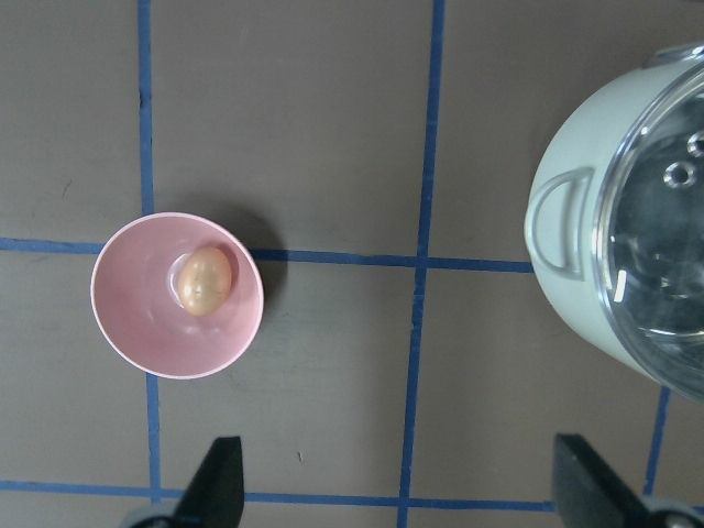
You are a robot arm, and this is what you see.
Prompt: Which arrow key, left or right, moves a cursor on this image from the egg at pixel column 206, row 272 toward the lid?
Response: Right.

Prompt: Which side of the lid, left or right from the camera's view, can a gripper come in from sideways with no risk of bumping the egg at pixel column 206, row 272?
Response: Right.

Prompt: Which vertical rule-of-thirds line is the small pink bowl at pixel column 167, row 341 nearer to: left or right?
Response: Left.

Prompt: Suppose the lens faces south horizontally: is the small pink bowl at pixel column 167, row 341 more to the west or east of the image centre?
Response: East.

